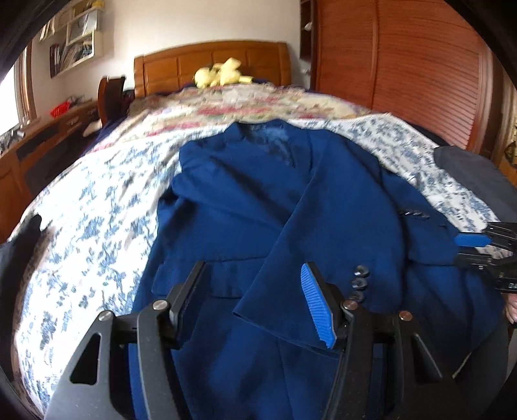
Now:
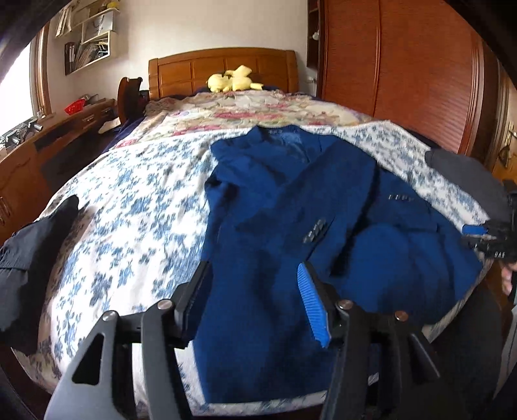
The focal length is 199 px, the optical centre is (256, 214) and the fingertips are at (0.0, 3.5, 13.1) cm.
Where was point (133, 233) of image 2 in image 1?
[81, 264]
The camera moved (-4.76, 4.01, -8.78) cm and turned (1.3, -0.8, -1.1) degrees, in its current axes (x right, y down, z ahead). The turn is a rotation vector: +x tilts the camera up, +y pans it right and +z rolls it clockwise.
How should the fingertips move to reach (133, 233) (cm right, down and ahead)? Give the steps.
In image 1: (81, 264)
Lens distortion: too large to triangulate
Depth ≈ 28.3 cm
Right of the camera ≈ -20.3 cm
Down from the camera ≈ 3.0 cm
From the fingertips = (right, down, depth) − fingertips = (-20.3, 3.0, 28.3) − (0.0, 3.5, 13.1) = (-20.3, -0.5, 15.2) cm
Would the fingertips close on that exact spot? no
